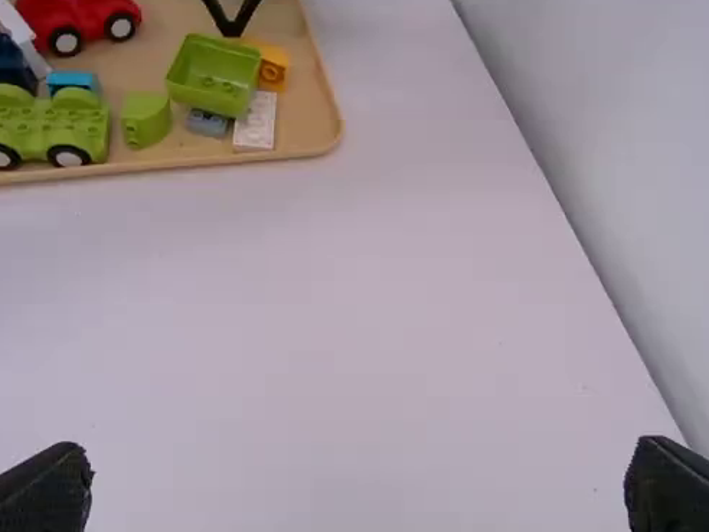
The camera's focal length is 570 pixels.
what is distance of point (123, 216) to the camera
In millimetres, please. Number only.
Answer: 417
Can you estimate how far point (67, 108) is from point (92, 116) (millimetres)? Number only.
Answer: 20
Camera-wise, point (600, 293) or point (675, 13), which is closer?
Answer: point (675, 13)
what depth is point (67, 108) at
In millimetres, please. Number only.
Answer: 426
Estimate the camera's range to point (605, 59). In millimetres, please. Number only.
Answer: 465
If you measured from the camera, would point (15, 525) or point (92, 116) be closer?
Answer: point (15, 525)
